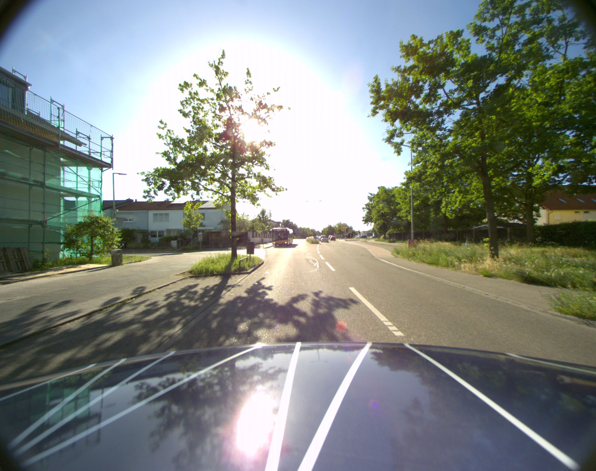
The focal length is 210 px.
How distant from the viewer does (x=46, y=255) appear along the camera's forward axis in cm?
1156

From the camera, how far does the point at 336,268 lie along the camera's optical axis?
10.8 metres

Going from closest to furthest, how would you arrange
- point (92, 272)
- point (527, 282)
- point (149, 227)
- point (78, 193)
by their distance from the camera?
1. point (527, 282)
2. point (92, 272)
3. point (78, 193)
4. point (149, 227)

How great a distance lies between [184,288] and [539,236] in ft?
83.2

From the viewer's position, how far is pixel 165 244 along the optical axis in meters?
28.1

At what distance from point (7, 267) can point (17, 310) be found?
779cm

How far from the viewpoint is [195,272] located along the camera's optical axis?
846cm

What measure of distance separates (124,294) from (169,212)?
1312 inches

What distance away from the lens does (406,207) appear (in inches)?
1149

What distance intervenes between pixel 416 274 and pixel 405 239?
1475 inches

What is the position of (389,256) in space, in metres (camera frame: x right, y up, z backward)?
(8.11, -1.62, -18.76)

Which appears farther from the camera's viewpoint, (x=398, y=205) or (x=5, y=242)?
(x=398, y=205)

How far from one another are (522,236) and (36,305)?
29.8 metres

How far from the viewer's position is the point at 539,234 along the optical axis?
16.9 m

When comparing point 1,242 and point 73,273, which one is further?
point 1,242

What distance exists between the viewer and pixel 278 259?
14.7 m

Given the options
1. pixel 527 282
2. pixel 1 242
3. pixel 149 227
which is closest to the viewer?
pixel 527 282

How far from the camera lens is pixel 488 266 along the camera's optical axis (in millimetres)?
8421

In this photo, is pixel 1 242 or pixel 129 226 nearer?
pixel 1 242

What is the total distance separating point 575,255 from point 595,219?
41.5 metres

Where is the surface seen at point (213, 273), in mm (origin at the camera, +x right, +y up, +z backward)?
(-3472, -1428, -8441)

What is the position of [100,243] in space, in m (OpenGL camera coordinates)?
(-10.87, -0.30, -11.48)

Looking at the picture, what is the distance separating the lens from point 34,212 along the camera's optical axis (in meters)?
11.1
